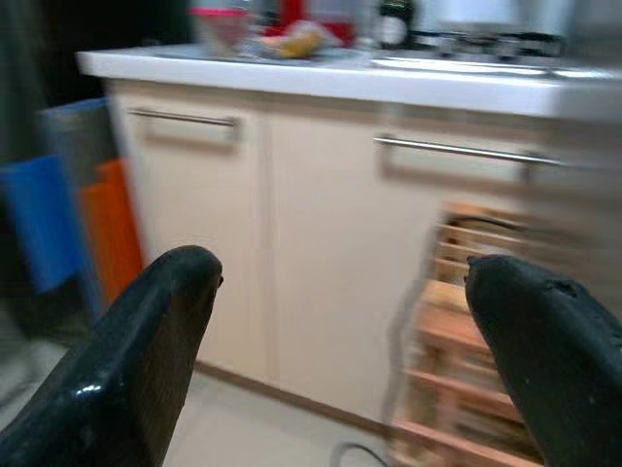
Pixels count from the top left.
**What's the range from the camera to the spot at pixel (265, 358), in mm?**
829

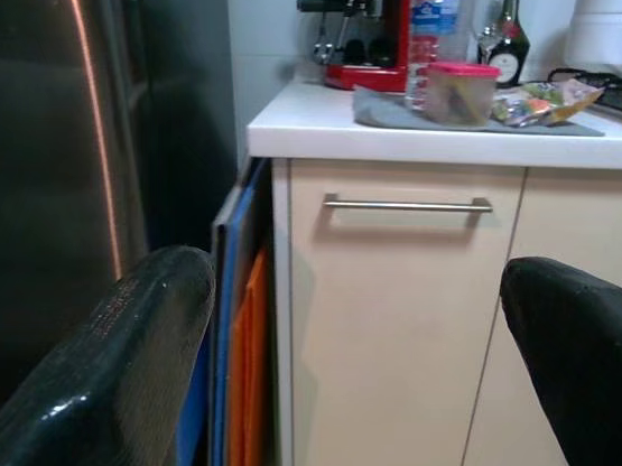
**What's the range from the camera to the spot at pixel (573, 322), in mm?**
76

